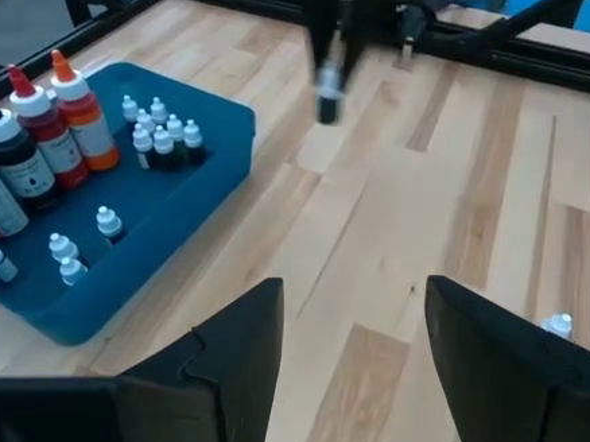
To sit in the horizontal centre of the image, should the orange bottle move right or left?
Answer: right
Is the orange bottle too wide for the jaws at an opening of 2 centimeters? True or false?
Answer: true
